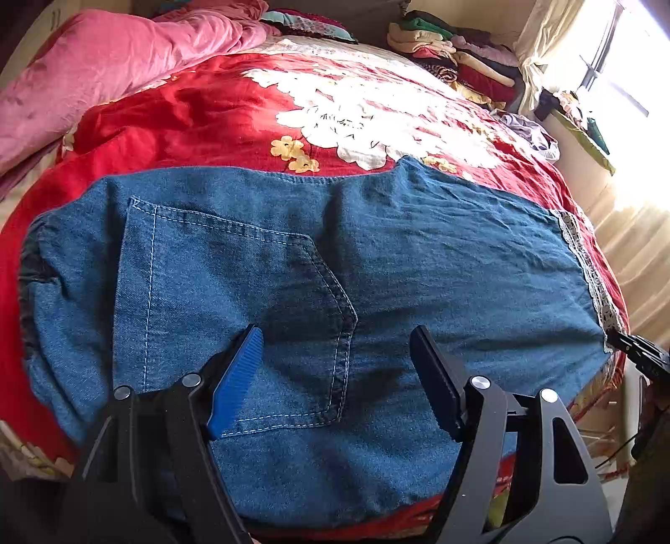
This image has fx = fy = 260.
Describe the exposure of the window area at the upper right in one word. Overexposed
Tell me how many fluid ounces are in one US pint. 16 US fluid ounces
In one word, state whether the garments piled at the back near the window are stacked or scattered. Stacked
How far is point (508, 384) away from the back pocket at (235, 301)? 6.3in
the back pocket at (235, 301) further from lens than the red floral bed at (201, 109)
Yes or no? No
What's the spatial distance between the point at (377, 259) and point (258, 334)? 2.9in
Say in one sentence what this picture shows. A blue denim garment with a large pocket and lace trim lies on a red floral bed, with black gripper jaws in the foreground and a pile of clothes near a window behind.
